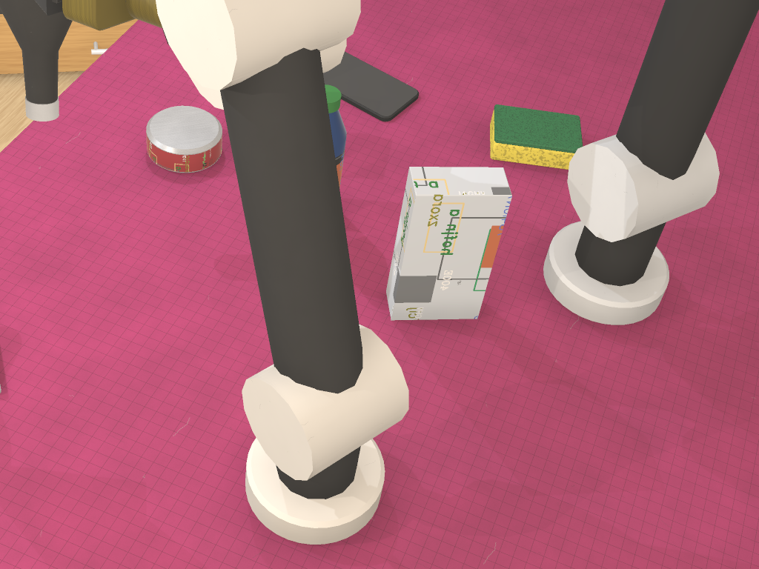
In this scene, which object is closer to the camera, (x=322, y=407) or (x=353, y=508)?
(x=322, y=407)

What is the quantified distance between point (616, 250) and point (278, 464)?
1.425 ft

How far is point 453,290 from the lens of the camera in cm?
111.9

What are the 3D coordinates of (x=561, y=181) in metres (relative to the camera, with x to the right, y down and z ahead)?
(0.217, -0.123, 1.327)

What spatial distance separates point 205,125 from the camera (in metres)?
1.263

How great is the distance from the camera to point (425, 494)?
1.004 metres

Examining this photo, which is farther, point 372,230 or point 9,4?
point 372,230

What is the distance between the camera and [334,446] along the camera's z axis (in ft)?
2.824

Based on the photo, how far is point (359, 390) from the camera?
2.844ft

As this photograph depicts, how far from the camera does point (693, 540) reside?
1006 millimetres

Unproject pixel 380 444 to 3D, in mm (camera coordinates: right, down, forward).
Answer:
(1, 149, 1035)

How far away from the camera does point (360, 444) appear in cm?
89.7

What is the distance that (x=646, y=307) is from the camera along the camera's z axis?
3.824 feet

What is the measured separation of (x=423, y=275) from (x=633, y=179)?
221mm

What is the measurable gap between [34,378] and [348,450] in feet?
1.110

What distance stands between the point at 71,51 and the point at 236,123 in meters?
1.700

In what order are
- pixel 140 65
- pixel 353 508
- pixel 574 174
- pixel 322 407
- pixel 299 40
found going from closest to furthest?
pixel 299 40, pixel 322 407, pixel 353 508, pixel 574 174, pixel 140 65
